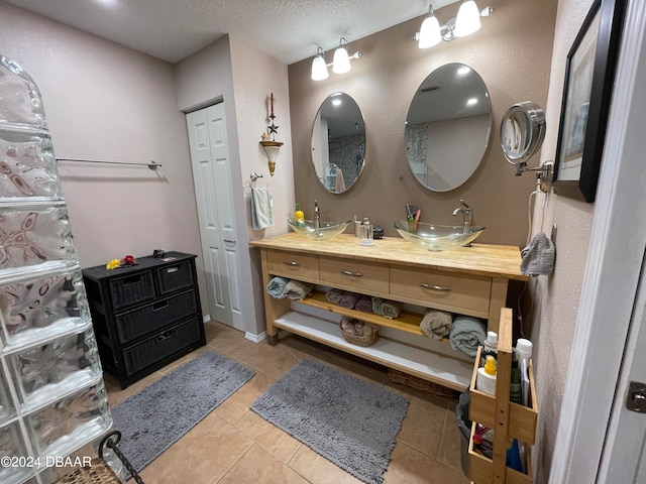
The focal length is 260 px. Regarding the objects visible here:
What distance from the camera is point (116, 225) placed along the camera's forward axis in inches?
79.0

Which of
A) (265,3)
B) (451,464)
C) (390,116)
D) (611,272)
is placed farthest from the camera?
(390,116)

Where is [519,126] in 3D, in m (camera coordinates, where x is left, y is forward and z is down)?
(-0.88, 1.15, -0.52)

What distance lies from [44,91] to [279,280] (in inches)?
76.0

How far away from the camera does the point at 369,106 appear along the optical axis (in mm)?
1913

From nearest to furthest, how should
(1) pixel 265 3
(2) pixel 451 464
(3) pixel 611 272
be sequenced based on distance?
(3) pixel 611 272
(2) pixel 451 464
(1) pixel 265 3

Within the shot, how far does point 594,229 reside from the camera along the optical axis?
498mm

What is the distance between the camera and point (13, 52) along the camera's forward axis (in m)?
1.51

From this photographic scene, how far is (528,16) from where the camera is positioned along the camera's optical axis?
1.36 meters

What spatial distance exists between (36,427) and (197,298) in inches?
48.9

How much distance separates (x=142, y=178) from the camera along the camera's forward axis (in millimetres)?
2139

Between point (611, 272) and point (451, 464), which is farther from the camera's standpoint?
point (451, 464)

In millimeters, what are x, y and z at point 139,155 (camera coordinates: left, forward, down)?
(1499, 2107, -706)

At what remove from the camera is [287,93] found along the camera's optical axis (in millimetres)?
2291

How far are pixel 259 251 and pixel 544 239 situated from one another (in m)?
1.83

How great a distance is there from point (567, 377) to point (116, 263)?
7.87ft

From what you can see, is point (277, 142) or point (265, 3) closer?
point (265, 3)

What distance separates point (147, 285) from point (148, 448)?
1.00 meters

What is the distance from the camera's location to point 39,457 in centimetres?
94

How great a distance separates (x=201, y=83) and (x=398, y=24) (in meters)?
1.54

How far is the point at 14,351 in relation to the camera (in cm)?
87

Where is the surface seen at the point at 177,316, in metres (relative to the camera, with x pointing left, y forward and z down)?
(1.17, 2.06, 0.59)

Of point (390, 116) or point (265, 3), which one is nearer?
point (265, 3)
